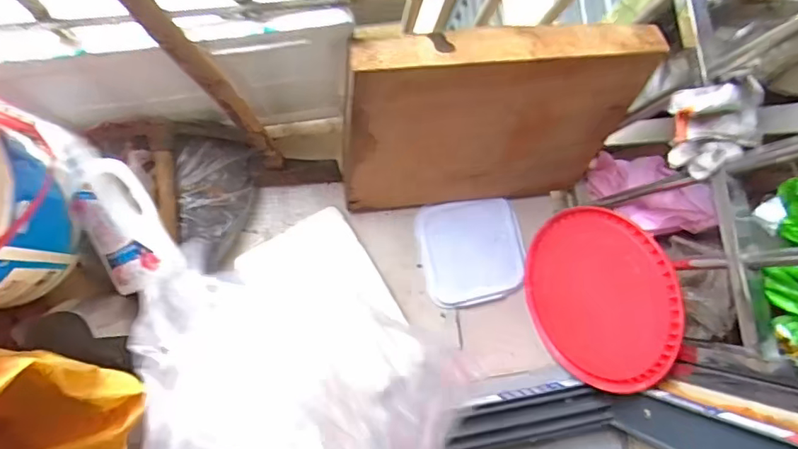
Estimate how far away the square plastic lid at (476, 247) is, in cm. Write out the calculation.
Edges: (420, 253), (525, 253)
True span ~ 19.8 cm
Apparent span = 525 - 420 = 105 px
Focal length ~ 530 px
Depth = focal length * true span / apparent span = 530 * 19.8 / 105 = 99.9 cm
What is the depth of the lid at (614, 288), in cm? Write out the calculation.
Edges: (603, 207), (603, 391)
True span ~ 30.2 cm
Apparent span = 391 - 207 = 184 px
Depth = focal length * true span / apparent span = 530 * 30.2 / 184 = 87.0 cm
